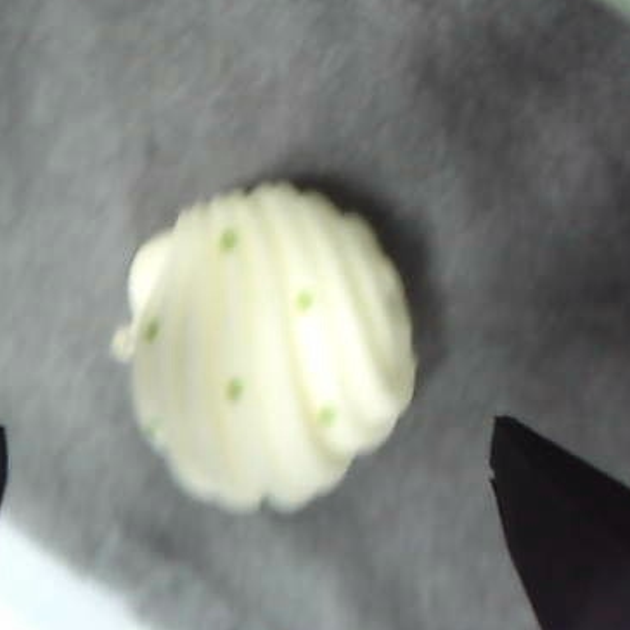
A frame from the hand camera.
1. Compute the x-y correction (gripper frame, no approach) needed to point the gripper at the smooth rounded cream-white block bun seen at <265, 338>.
2 mm right and 10 mm up
2. What forward advance puts the fingertips level with the smooth rounded cream-white block bun seen at <265, 338>?
17 mm
